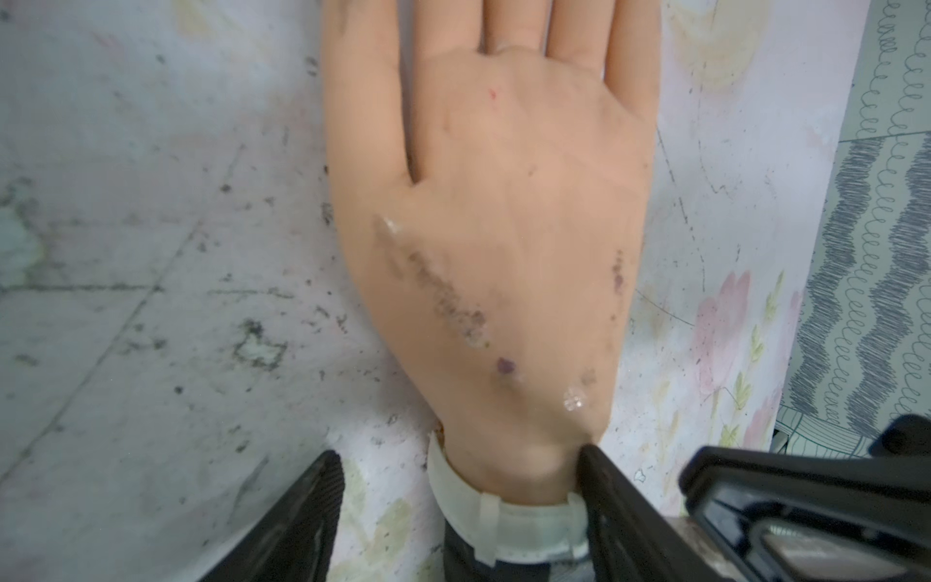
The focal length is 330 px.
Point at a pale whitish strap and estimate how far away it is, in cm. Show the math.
Location: (519, 534)
Opposite edges: (431, 486), (587, 553)
Size in pixels = √((587 − 431)² + (553 − 486)²) = 170 px
Physical size ≈ 4.7 cm
Depth = focal length × physical size / size in pixels = 330 × 4.7 / 170 = 9.1 cm
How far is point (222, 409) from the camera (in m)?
0.079
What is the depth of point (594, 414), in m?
0.090
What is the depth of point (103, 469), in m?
0.069
